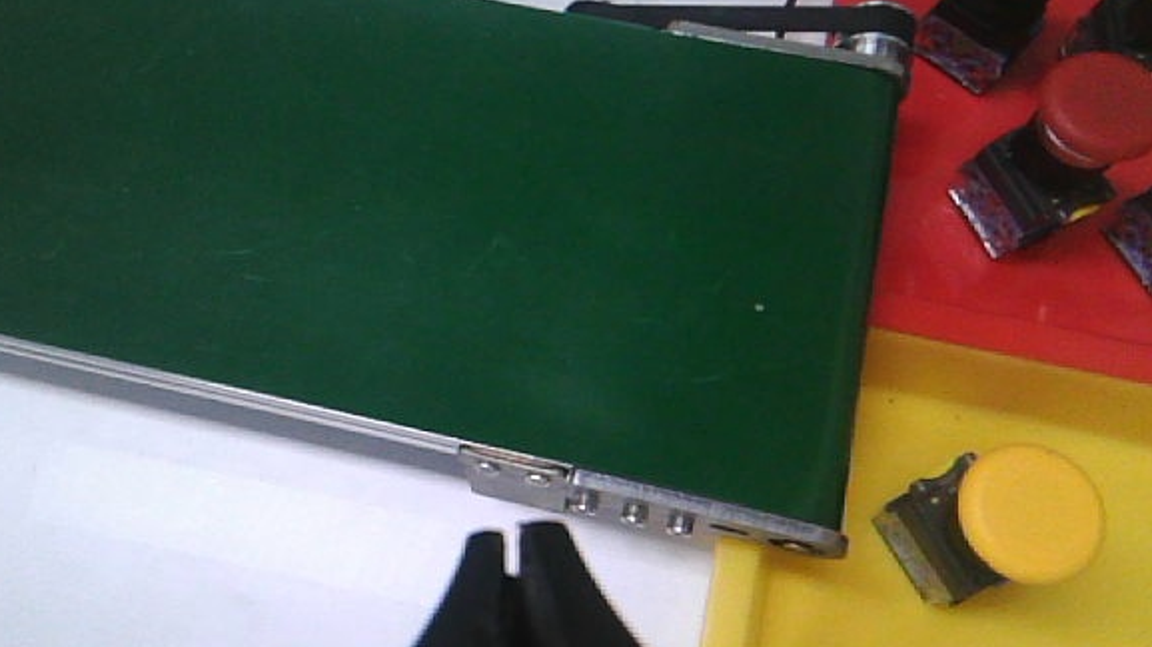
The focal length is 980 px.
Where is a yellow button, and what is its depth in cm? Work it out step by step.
Location: (1031, 518)
Edge pixels: (959, 515), (1103, 515)
Apparent size = 1103 - 959 = 144 px
Actual size: about 3.7 cm
Distance = focal length * actual size / apparent size = 980 * 3.7 / 144 = 25.2 cm
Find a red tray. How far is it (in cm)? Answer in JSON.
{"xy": [1063, 300], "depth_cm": 36.3}
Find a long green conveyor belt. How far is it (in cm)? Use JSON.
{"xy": [420, 214], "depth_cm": 31.0}
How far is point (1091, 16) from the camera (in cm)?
36.5
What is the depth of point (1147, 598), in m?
0.33
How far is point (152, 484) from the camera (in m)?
0.36
